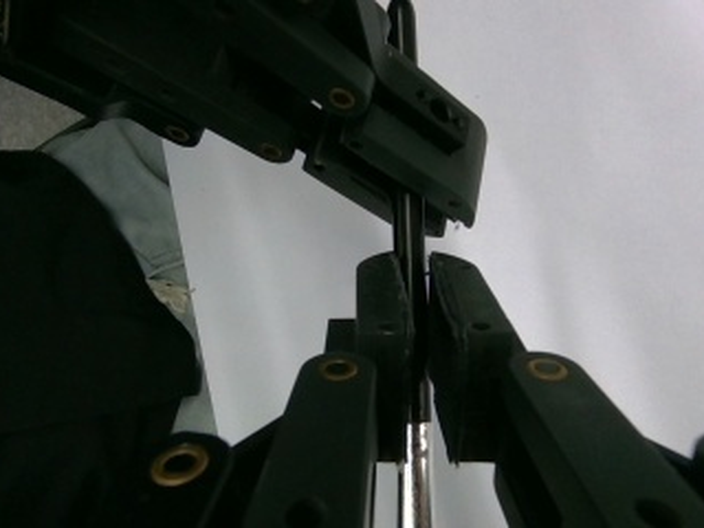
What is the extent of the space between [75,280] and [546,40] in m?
0.267

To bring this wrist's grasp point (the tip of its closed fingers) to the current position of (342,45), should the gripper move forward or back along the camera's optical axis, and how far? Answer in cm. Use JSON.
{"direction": "back", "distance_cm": 3.2}

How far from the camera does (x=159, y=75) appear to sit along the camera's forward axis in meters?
0.090

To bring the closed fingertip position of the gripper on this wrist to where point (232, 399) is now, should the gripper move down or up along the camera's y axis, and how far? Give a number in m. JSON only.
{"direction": "down", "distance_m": 0.045}

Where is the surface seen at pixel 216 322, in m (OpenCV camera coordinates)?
(-0.055, 0.024, 0.196)

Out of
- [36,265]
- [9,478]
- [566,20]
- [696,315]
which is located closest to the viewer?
[696,315]

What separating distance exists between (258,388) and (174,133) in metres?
0.111

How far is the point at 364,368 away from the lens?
6.9cm

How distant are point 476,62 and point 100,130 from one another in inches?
10.76

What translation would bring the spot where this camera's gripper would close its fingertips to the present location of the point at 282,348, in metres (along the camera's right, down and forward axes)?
(-0.040, 0.024, 0.075)

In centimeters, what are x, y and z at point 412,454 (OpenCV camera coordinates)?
(1.1, 3.5, 8.8)

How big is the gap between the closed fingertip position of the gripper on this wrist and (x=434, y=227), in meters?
0.022

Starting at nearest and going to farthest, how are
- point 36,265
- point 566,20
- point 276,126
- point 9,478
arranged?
point 276,126, point 566,20, point 9,478, point 36,265

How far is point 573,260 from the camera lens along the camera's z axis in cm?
16.3

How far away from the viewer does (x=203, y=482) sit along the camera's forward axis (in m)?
0.051

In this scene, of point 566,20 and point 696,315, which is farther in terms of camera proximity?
point 566,20

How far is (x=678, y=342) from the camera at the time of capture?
151mm

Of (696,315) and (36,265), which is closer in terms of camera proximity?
(696,315)

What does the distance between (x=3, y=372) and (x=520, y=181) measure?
0.244 m

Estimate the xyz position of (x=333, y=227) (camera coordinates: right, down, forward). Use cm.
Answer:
(-0.7, -1.4, 18.7)

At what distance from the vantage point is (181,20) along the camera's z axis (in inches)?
3.58

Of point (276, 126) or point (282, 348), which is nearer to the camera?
point (276, 126)

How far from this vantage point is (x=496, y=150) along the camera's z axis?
6.85 inches

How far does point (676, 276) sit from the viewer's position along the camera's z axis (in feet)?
0.503

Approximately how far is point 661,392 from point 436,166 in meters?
0.114

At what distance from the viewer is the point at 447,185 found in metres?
0.104

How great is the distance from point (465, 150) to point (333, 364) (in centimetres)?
6.3
